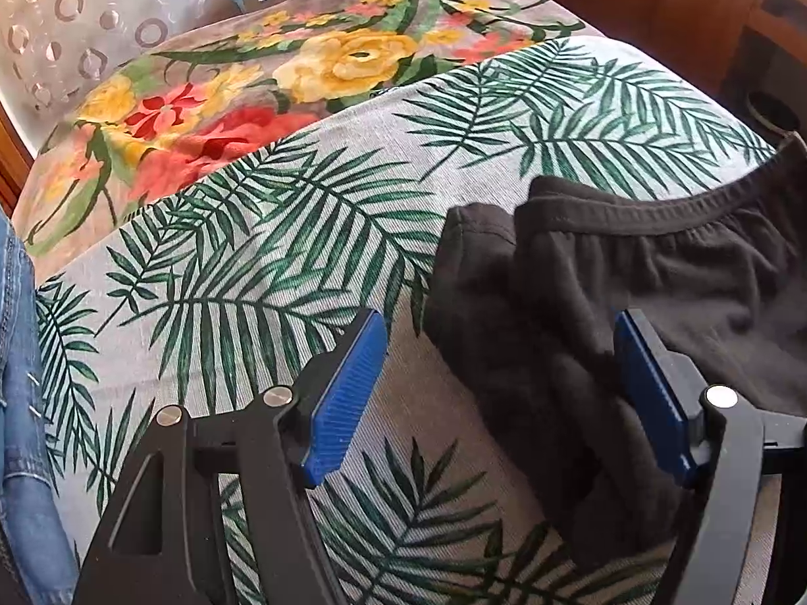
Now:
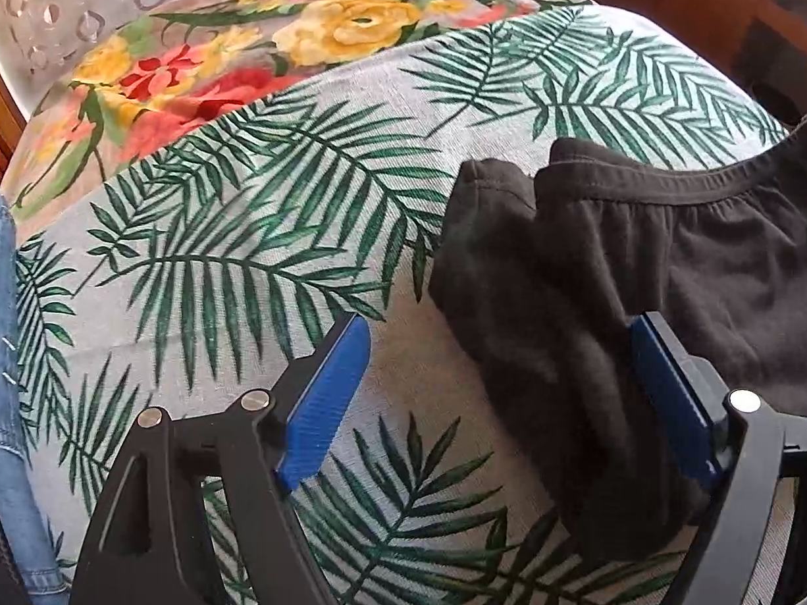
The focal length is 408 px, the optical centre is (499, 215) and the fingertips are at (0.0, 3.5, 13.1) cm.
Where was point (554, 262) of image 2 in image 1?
[535, 294]
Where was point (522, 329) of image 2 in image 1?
[510, 358]
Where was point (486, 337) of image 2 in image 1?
[477, 367]
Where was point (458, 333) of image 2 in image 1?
[452, 365]
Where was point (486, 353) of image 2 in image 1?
[479, 381]
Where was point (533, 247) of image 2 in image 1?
[515, 282]
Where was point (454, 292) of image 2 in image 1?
[447, 328]
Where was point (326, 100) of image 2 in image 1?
[325, 147]
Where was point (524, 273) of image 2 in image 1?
[509, 307]
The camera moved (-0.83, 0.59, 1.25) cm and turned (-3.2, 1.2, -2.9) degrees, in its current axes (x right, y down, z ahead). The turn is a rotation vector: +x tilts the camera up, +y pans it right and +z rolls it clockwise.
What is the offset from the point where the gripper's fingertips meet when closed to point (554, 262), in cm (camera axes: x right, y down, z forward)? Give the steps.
Match in image 1: (535, 294)
Lens distortion: small
With the camera's turn undone = (535, 294) rotated by (3.2, -1.2, 2.9) degrees = (523, 272)
Disparity in x = 523 - 554 = -31 px
Pixels from centre = 523 - 499 = 24 px
Depth = (focal length · move right - pixels from centre · move ahead) / disparity = (408 · (-0.83) - 24 · 1.25) / (-31) = (-338.64 - 30) / (-31) = -368.64 / (-31) = 11.9 cm
Right of the camera = (x - centre x) · depth / focal length = (554 - 499) · 11.9 / 408 = 1.6 cm
Down from the camera = (y - centre y) · depth / focal length = (262 - 215) · 11.9 / 408 = 1.4 cm
From the fingertips = (right, down, depth) - fingertips = (1.6, 1.4, 11.9) - (0.0, 3.5, 13.1) = (1.6, -2.1, -1.2) cm
Between the fingers? no
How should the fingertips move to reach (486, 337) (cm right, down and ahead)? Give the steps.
Match in image 1: (477, 367)
Lens distortion: small
With the camera's turn undone = (477, 367) rotated by (3.2, -1.2, 2.9) degrees = (462, 340)
Disparity in x = 462 - 486 = -24 px
Pixels from centre = 462 - 499 = -37 px
Depth = (focal length · move right - pixels from centre · move ahead) / disparity = (408 · (-0.83) - (-37) · 1.25) / (-24) = (-338.64 - (-46.25)) / (-24) = -292.39 / (-24) = 12.2 cm
Right of the camera ≈ -0.4 cm
Down from the camera ≈ 3.8 cm
From the fingertips = (right, down, depth) - fingertips = (-0.4, 3.8, 12.2) - (0.0, 3.5, 13.1) = (-0.4, 0.3, -0.9) cm
Between the fingers? yes
